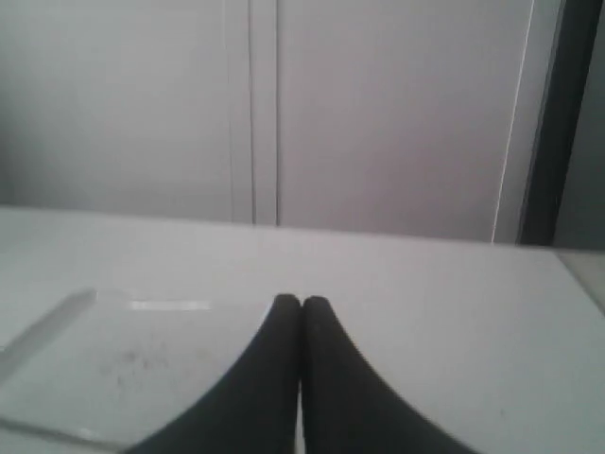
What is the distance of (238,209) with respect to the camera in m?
1.288

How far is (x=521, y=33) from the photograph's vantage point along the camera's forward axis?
3.409 ft

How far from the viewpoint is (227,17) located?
1.117 m

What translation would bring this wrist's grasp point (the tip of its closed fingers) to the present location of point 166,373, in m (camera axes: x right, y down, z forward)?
(-0.126, 0.123, 0.319)

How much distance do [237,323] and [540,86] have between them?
3.009 feet

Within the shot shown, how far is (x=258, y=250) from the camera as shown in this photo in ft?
2.284

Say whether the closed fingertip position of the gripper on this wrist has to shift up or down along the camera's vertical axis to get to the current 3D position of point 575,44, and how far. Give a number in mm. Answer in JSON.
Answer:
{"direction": "up", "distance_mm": 364}

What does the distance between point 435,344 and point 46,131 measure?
120.4cm

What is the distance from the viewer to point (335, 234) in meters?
0.757

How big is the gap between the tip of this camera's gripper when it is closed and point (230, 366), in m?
0.357

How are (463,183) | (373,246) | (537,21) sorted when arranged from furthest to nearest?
1. (463,183)
2. (537,21)
3. (373,246)

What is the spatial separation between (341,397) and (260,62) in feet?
3.749

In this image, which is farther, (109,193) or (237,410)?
(109,193)

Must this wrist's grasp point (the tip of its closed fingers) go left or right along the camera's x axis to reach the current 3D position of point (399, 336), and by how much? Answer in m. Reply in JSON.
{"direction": "right", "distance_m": 0.106}

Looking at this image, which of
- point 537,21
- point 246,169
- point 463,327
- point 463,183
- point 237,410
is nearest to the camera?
point 237,410

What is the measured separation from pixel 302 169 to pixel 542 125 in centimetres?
56.7

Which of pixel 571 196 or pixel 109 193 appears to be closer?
pixel 571 196

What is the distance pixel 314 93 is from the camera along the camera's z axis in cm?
115.1

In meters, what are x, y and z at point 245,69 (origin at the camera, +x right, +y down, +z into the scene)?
(-0.139, -0.340, 1.154)

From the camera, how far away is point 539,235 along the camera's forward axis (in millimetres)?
1114

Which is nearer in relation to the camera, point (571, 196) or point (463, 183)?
point (571, 196)

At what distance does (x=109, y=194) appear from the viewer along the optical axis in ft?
4.329

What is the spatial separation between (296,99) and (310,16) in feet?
0.633

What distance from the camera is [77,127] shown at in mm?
1265

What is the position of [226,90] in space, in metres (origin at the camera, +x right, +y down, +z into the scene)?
(-0.189, -0.295, 1.178)

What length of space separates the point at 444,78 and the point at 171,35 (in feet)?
2.181

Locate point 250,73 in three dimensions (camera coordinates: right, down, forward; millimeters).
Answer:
(-127, -332, 1156)
